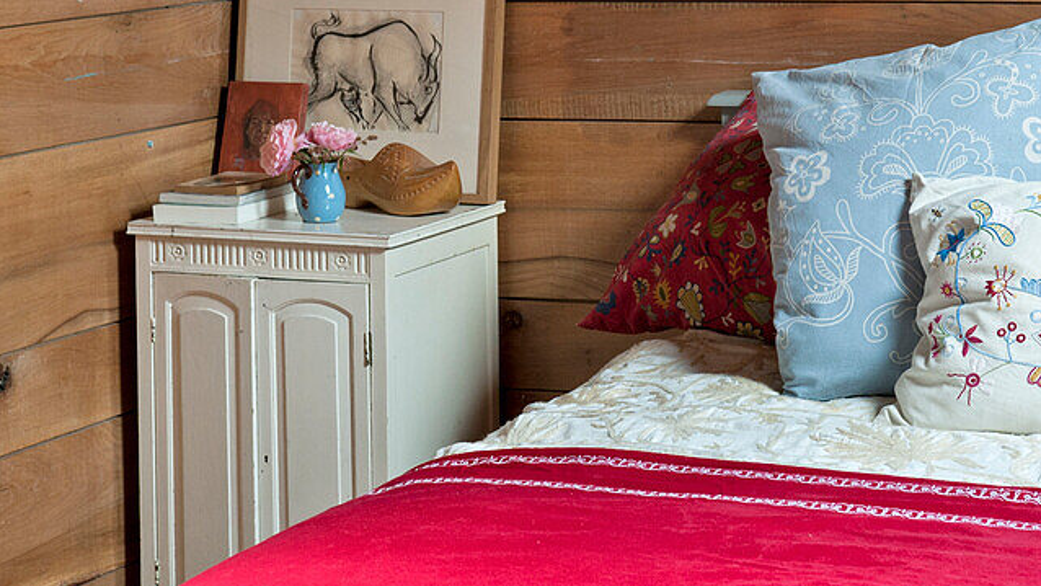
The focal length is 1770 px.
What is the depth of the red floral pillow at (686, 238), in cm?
238.3
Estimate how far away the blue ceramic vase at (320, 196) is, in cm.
273.4
